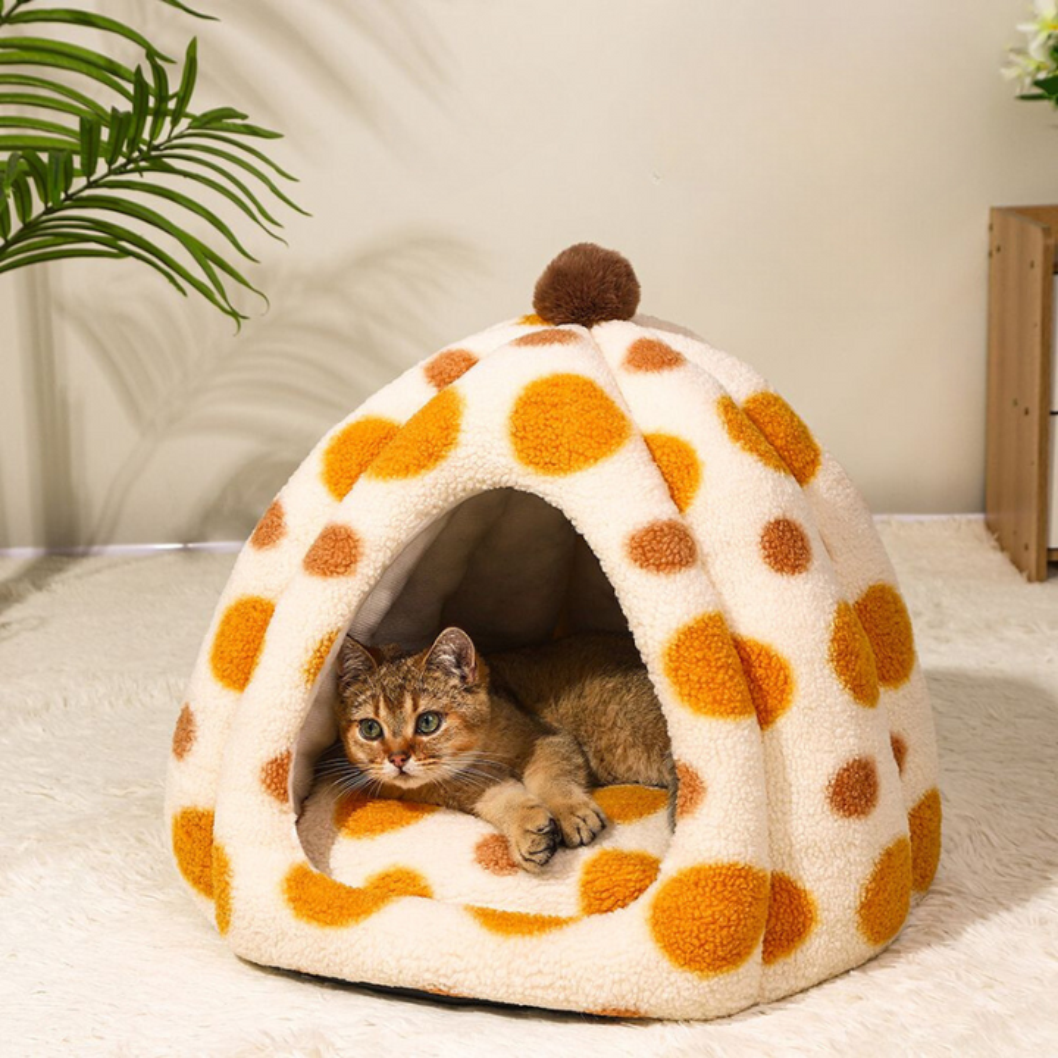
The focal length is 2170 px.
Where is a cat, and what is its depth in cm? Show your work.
Pixel: (506, 731)
Edges: (335, 710), (670, 751)
Span in pixels = √((670 − 335)² + (751 − 710)²) = 337 px
True span ≈ 20.0 cm
Depth = focal length × true span ÷ span in pixels = 2170 × 20.0 ÷ 337 = 128.8 cm
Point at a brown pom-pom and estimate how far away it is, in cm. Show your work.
Pixel: (587, 287)
Edges: (534, 293), (638, 281)
Span in pixels = √((638 − 534)² + (293 − 281)²) = 105 px
True span ≈ 6.2 cm
Depth = focal length × true span ÷ span in pixels = 2170 × 6.2 ÷ 105 = 128.1 cm
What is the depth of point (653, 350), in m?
1.238
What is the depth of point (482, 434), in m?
1.194
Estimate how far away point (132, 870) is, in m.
1.335
